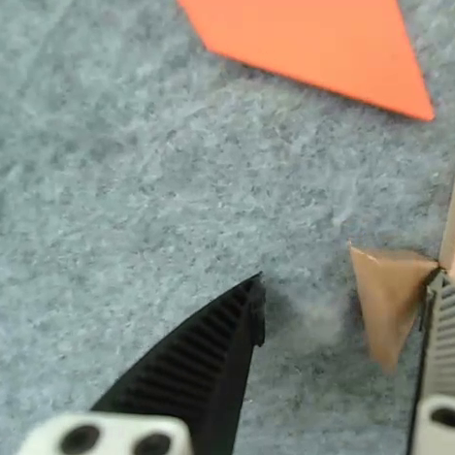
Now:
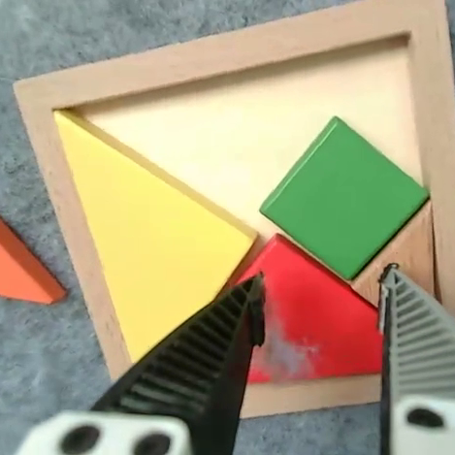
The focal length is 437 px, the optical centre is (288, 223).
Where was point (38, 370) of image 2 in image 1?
[330, 215]
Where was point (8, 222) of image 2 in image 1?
out of view
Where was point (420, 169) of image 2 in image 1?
out of view
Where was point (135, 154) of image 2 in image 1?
out of view
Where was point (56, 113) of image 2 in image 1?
out of view
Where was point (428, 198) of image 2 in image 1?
out of view
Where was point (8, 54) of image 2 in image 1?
out of view
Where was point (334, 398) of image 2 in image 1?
out of view
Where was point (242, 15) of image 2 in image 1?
out of view
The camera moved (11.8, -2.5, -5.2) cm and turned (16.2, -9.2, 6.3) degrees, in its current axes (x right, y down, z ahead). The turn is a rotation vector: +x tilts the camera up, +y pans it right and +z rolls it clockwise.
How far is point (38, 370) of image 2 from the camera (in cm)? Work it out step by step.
Match in image 1: (330, 215)
Lens distortion: small
Without the rotation = (330, 215) rotated by (-16.2, 9.2, -6.3) degrees = (412, 334)
Parallax in x = 412 - 38 = 374 px
Pixels from centre = 412 - 288 = 124 px
Depth = (focal length * move right - pixels from centre * move ahead) / parallax = (437 * 11.8 - 124 * (-5.2)) / 374 = (5156.6 - (-644.8)) / 374 = 5801.4 / 374 = 15.5 cm
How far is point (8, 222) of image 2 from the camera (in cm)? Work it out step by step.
Match in image 1: out of view, so can't triangulate
Estimated depth ≈ 14.3 cm
